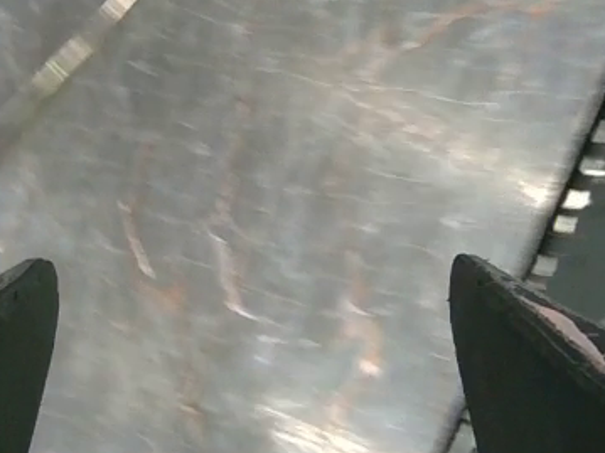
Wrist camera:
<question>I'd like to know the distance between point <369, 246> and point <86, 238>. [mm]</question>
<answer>122 mm</answer>
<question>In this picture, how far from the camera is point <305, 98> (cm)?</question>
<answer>31.6 cm</answer>
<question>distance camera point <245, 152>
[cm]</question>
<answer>31.4 cm</answer>
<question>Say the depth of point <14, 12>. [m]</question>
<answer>0.298 m</answer>
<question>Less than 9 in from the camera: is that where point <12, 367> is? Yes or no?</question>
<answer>Yes</answer>
